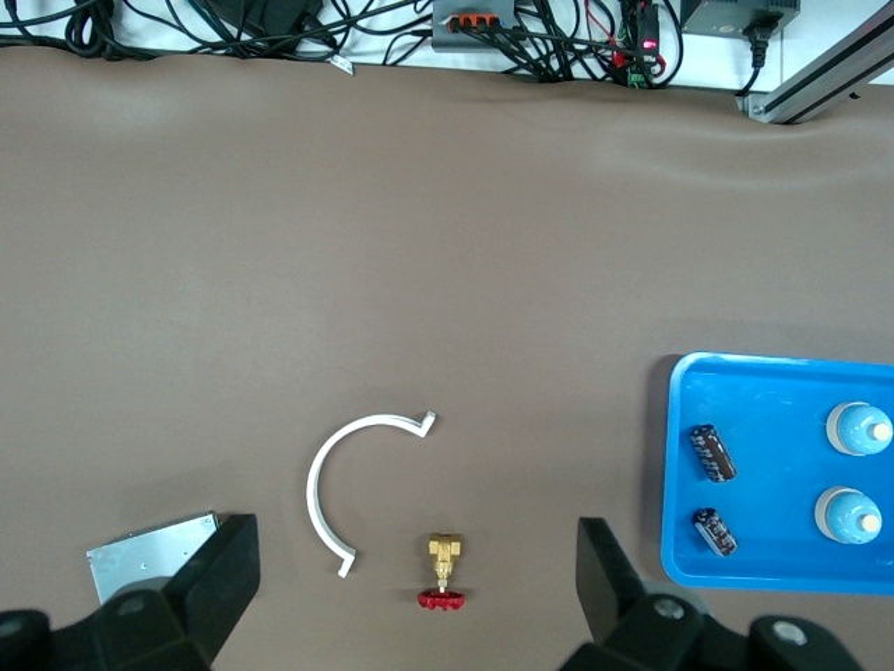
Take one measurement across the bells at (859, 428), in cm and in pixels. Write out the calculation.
Physical span ≈ 6.2 cm
Opposite edges: (859, 401), (859, 455)
Span in pixels = 455 − 401 = 54 px
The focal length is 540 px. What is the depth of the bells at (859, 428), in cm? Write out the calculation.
Depth = focal length × physical span / span in pixels = 540 × 6.2 / 54 = 62.0 cm
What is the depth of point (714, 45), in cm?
67.0
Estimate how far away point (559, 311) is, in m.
0.632
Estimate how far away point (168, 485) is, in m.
0.590
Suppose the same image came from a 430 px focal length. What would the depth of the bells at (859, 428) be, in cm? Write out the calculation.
Depth = focal length × physical span / span in pixels = 430 × 6.2 / 54 = 49.4 cm
